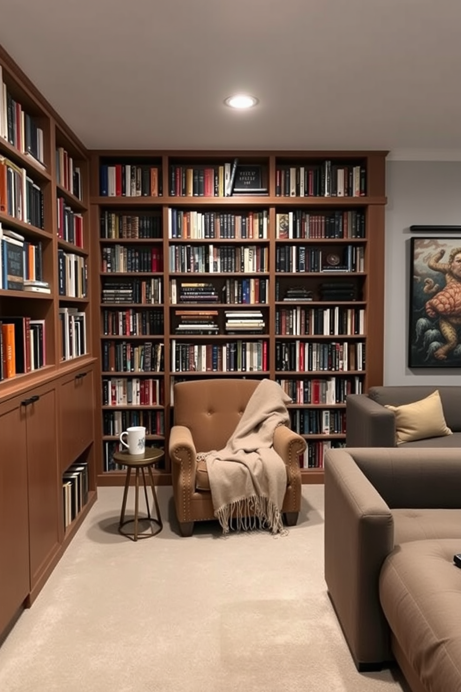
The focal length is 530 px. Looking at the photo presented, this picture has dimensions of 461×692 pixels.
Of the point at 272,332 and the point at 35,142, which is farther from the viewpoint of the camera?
the point at 272,332

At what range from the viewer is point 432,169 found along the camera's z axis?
4.07 m

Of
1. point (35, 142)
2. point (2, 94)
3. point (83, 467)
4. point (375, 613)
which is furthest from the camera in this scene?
point (83, 467)

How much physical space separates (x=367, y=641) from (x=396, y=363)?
260cm

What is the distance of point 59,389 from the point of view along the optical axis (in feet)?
9.46

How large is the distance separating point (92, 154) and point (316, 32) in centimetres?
215

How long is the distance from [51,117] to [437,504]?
2.83 meters

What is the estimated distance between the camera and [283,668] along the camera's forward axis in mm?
1984

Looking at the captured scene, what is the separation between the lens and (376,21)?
2.10 m

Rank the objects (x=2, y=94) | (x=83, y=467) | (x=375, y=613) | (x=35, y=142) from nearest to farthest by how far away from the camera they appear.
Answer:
1. (x=375, y=613)
2. (x=2, y=94)
3. (x=35, y=142)
4. (x=83, y=467)

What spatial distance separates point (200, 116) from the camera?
3.15m

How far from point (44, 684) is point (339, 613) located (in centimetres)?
117

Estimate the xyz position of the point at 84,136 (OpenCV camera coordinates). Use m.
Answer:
(-0.97, -1.39, 3.53)

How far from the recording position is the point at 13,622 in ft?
7.48

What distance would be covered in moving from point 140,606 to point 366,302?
2.66 m

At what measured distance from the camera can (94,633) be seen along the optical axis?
2213 millimetres

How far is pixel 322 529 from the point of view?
128 inches

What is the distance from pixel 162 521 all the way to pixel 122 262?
1.91m

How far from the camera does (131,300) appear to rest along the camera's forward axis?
405cm

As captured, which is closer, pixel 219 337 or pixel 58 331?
pixel 58 331

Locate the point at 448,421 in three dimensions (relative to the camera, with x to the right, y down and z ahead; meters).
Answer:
(1.55, 0.54, 3.78)

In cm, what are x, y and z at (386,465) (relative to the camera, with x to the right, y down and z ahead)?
(72, 55, 245)

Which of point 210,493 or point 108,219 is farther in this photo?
point 108,219
